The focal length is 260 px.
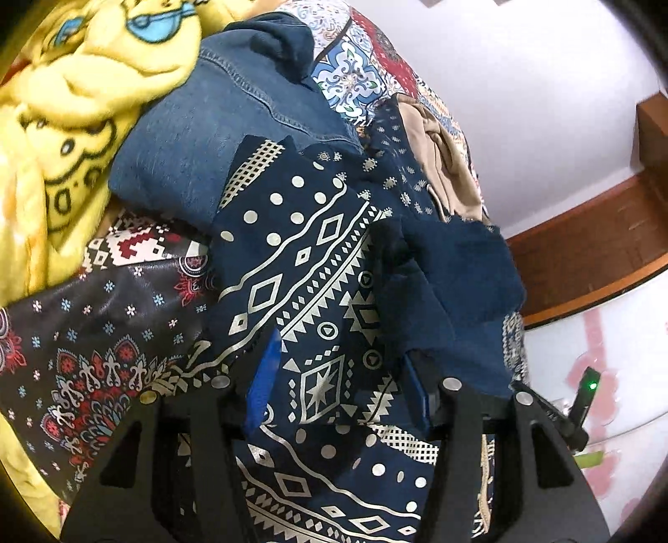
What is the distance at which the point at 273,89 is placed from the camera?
0.206 metres

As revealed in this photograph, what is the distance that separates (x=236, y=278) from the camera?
11.7 cm

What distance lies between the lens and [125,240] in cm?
11.8

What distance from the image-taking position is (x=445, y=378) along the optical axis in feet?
0.249

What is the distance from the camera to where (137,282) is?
11.2cm

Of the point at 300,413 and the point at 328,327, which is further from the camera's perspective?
the point at 328,327

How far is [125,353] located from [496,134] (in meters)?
1.788

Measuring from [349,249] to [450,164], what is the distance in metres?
0.279

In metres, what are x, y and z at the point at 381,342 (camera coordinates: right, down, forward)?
(0.027, 0.043, 0.144)

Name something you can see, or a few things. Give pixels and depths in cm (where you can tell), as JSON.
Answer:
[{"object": "yellow cartoon blanket", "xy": [62, 126]}, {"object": "beige cloth", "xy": [442, 159], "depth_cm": 33.9}]

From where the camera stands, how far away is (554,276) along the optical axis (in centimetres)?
145.5

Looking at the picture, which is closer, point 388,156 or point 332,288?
point 332,288

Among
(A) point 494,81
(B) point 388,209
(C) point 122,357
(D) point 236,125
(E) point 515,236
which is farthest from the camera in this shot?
(E) point 515,236

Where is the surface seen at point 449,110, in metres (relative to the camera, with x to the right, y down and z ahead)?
(0.646, -0.895, 1.130)

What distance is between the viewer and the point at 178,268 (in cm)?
13.1

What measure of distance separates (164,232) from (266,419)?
0.127 m

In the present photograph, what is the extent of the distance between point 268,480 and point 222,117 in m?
0.214

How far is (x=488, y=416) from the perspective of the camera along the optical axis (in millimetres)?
60
